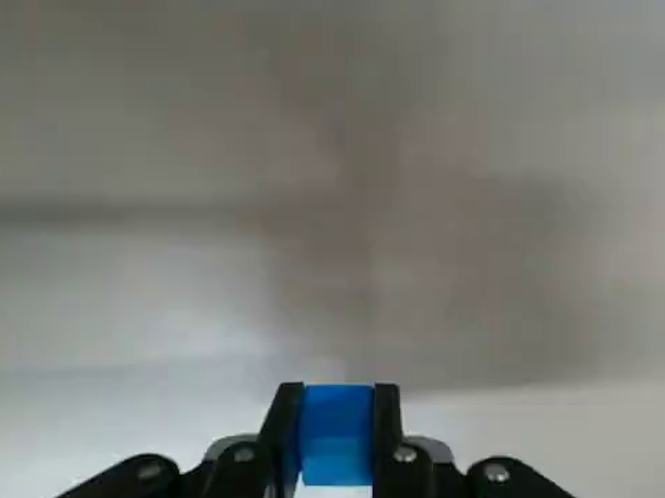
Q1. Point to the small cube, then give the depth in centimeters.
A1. (335, 431), 13.4 cm

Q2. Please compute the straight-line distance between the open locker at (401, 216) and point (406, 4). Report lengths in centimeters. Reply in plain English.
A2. I don't see the open locker anywhere in the frame.

